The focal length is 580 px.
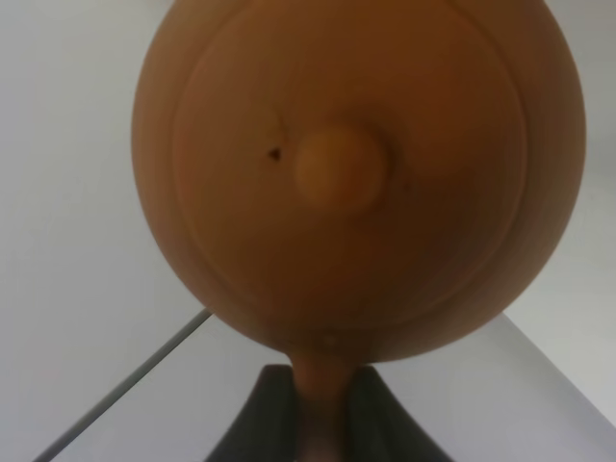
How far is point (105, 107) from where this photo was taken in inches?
9.22

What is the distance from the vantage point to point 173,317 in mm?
256

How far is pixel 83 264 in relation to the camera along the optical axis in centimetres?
24.9

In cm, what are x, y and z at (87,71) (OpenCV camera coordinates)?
(-8.6, -6.2, 23.0)

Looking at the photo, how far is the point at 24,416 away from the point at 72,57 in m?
0.156

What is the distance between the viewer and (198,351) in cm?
25.8

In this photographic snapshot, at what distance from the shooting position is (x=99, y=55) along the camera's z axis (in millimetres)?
229

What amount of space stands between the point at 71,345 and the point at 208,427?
0.229 ft

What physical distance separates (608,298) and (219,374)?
0.158m

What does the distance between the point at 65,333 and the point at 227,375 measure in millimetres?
72

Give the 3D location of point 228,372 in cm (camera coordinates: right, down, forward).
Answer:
(-3.5, 6.4, 26.0)

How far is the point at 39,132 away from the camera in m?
0.235

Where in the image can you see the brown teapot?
(337,173)

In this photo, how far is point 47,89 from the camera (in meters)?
0.231

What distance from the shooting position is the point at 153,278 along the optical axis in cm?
25.2
